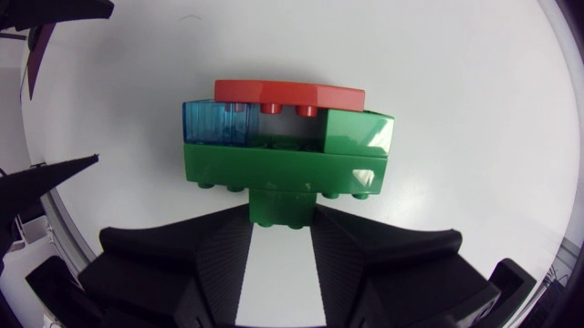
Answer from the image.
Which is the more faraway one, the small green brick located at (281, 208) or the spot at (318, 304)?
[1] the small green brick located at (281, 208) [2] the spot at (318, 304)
2
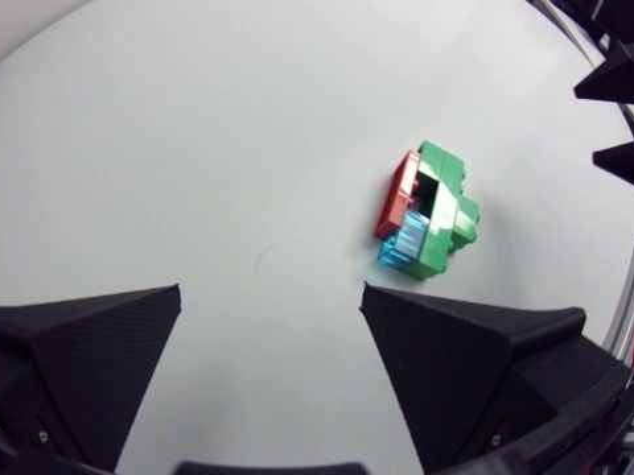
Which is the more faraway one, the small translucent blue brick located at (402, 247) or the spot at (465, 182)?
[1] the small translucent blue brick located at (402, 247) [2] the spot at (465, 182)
2
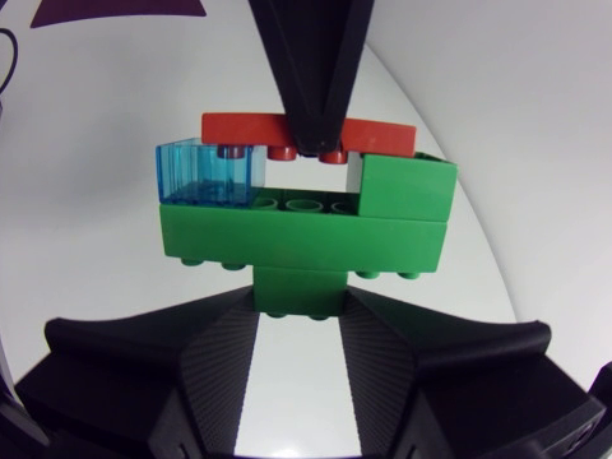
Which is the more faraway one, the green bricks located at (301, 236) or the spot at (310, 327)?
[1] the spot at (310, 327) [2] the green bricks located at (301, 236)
1
